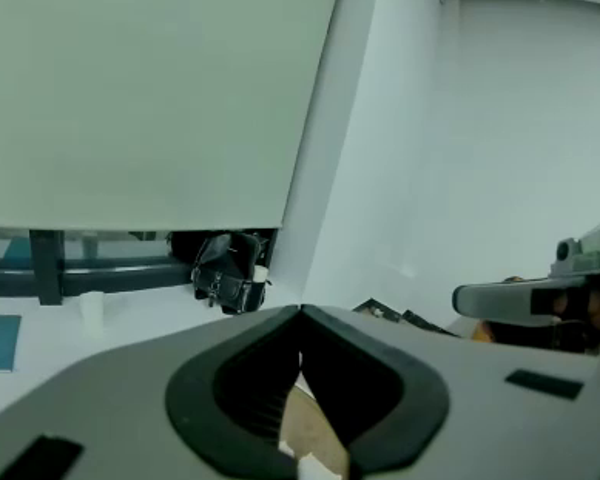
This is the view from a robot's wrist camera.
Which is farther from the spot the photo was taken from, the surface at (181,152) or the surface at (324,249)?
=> The surface at (324,249)
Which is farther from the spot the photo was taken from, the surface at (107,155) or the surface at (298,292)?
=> The surface at (298,292)
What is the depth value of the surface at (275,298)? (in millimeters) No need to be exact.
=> Approx. 1050 millimeters
